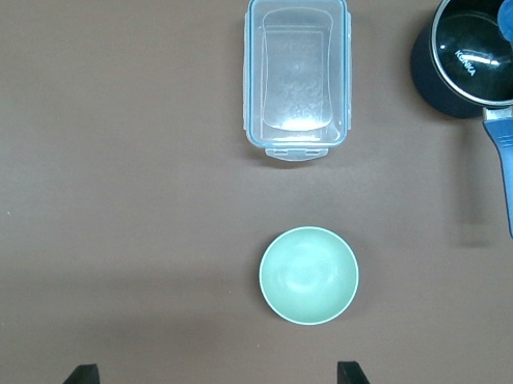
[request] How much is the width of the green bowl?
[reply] roughly 0.136 m
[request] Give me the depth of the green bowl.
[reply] Around 0.580 m.
